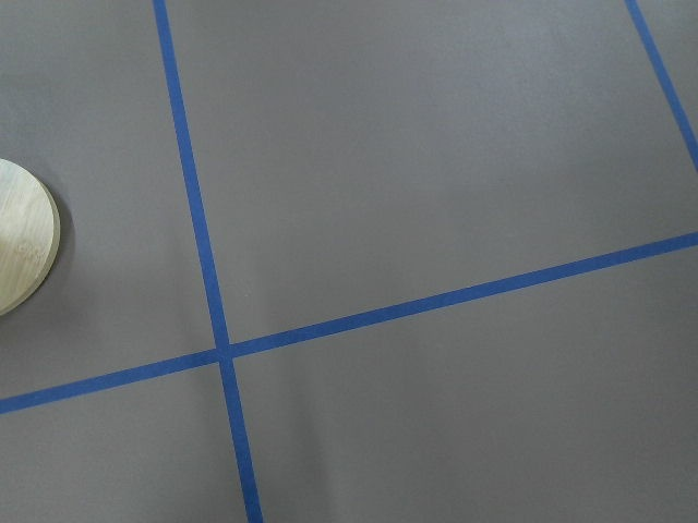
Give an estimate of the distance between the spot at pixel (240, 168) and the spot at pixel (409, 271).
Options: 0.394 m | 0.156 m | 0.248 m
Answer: 0.156 m
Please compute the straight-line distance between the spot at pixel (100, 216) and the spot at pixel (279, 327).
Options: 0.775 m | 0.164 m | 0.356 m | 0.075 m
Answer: 0.164 m
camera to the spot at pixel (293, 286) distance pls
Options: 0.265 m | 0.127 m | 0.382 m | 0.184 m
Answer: 0.382 m
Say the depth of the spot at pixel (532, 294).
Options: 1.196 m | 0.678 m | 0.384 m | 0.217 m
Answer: 0.384 m
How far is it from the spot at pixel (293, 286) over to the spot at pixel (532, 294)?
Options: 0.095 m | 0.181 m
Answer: 0.181 m
